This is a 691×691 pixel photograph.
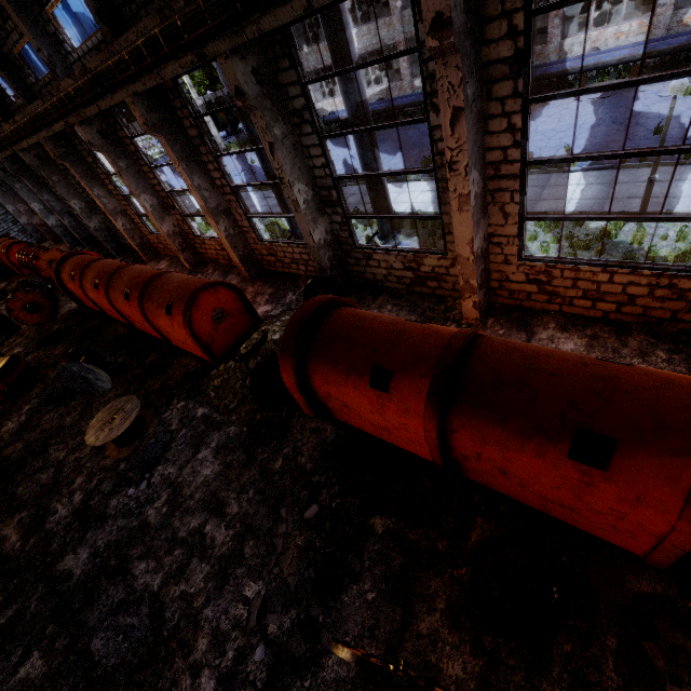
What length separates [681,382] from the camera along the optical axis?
13.5 ft

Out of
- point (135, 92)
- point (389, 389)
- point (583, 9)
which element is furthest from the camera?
point (583, 9)

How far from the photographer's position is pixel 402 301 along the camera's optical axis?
10.0m

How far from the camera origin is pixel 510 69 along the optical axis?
537 cm

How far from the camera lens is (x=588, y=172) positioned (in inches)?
490

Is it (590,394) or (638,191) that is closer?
(590,394)

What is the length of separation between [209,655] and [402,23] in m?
30.7

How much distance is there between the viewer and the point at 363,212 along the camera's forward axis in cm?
1573

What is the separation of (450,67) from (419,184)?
38.9 feet

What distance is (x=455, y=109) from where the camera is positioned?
546cm

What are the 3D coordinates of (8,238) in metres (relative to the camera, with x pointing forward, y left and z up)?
(28.31, 27.65, 8.80)

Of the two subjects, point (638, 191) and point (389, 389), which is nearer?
point (389, 389)

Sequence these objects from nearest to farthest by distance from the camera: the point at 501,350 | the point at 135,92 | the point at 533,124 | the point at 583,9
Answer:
the point at 501,350 < the point at 135,92 < the point at 533,124 < the point at 583,9

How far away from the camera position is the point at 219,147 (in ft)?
124

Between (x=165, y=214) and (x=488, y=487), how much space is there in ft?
51.9

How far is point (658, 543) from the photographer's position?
414 cm

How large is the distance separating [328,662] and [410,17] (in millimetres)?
30222

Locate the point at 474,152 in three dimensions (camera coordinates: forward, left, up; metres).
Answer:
(6.03, -2.25, 3.36)

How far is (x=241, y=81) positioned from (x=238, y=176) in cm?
2360

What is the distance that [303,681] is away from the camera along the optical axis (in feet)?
16.2

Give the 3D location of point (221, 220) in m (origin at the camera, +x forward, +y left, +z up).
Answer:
(12.20, 4.37, 4.40)

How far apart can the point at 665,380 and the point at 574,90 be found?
436cm

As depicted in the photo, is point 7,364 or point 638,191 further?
point 7,364
